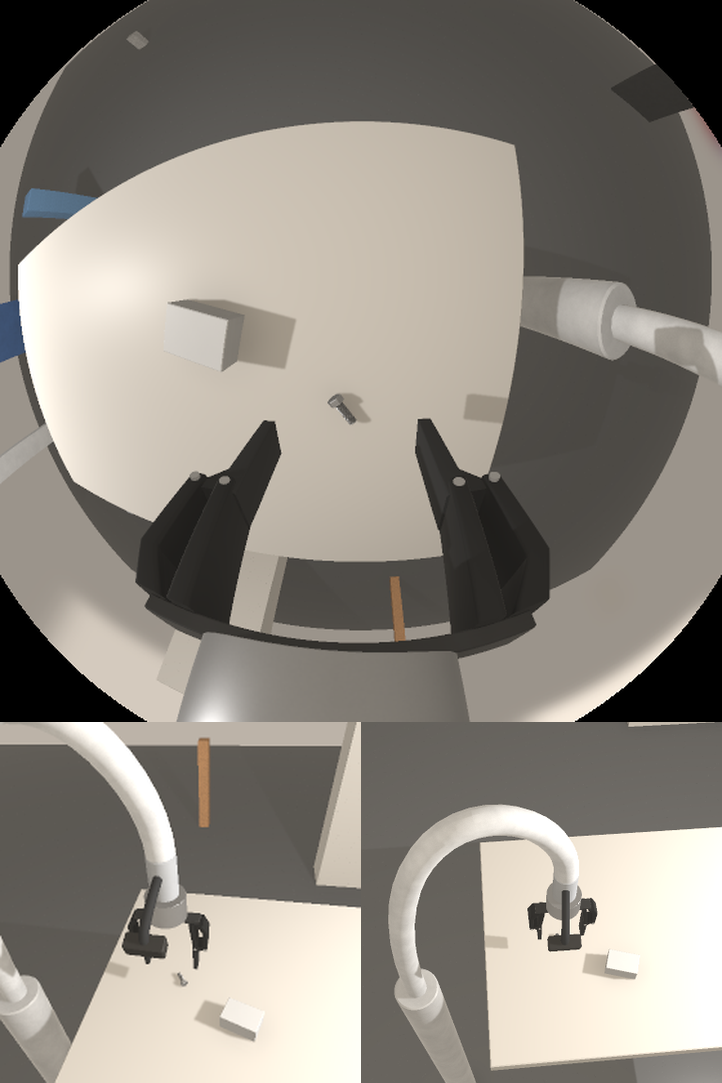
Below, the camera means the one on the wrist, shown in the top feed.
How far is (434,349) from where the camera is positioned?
0.217m

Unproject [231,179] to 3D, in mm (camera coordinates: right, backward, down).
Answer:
(-114, -171, -160)

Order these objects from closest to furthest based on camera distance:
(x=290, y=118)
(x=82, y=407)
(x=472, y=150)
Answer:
1. (x=472, y=150)
2. (x=82, y=407)
3. (x=290, y=118)

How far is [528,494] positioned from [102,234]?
2361 mm

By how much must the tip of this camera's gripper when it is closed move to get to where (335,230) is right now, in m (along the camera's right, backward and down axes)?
(-0.013, -0.048, -0.147)

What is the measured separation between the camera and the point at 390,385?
0.227 metres

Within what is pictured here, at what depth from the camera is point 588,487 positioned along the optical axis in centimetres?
155.5

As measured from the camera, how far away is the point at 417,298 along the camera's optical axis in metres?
0.205

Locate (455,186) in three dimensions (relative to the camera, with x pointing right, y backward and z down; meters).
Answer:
(0.080, -0.175, -0.147)

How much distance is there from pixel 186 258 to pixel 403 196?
0.658 feet

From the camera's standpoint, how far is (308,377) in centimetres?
22.4

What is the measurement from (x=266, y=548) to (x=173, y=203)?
1.504 ft

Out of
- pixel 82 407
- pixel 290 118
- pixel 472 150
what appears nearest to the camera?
pixel 472 150

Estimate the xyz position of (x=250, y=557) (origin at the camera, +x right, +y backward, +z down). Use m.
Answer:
(-0.766, -1.339, 1.366)

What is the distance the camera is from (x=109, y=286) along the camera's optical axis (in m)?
0.194

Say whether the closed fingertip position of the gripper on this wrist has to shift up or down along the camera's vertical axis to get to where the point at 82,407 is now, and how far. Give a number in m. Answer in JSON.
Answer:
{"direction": "down", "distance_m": 0.032}

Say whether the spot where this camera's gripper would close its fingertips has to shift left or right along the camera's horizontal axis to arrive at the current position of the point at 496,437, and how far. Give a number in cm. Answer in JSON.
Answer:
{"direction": "right", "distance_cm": 15.4}

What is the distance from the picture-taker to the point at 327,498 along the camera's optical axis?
0.267m

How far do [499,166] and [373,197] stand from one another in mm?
126

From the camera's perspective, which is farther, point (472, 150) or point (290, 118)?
point (290, 118)

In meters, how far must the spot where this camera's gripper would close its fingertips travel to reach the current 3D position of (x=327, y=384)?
0.091

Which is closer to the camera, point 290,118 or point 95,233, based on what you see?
point 95,233

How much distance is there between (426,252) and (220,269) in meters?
0.177

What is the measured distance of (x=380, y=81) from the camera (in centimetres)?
77.3

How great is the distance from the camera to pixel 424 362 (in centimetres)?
22.0

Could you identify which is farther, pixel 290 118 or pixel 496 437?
pixel 290 118

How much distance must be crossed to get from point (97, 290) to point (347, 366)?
32.6 cm
